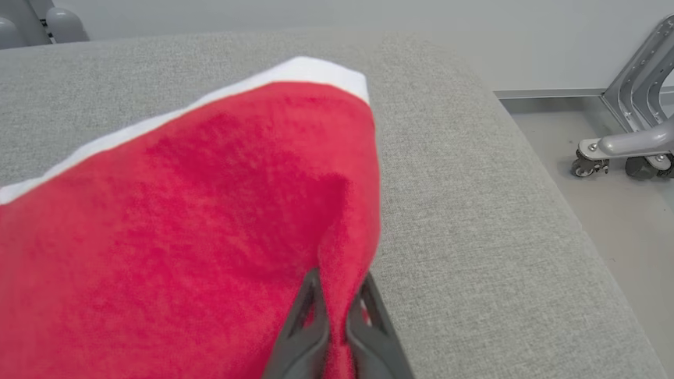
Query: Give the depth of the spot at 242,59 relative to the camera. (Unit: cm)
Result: It's about 25 cm away.
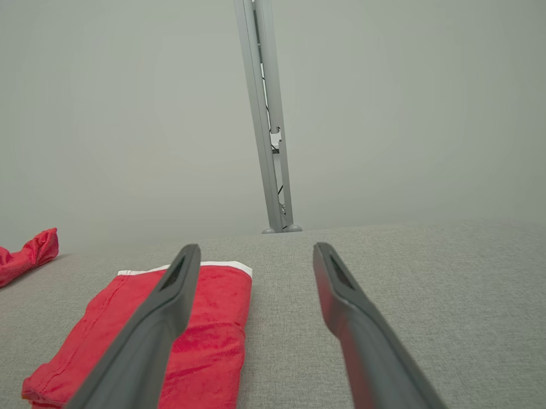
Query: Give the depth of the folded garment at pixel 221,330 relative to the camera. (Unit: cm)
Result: It's about 22 cm away.
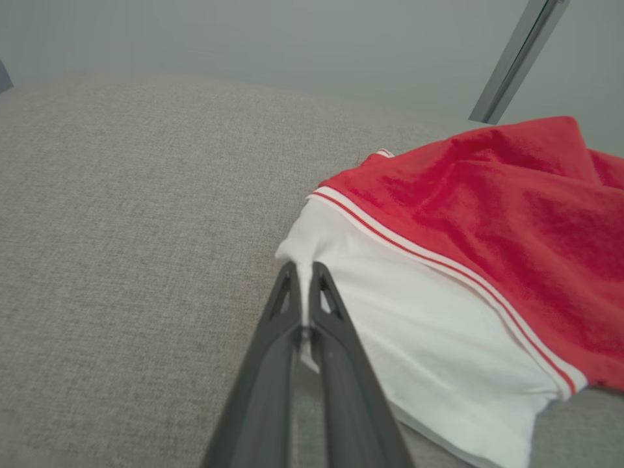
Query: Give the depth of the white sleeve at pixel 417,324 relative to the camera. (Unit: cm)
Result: It's about 14 cm away.
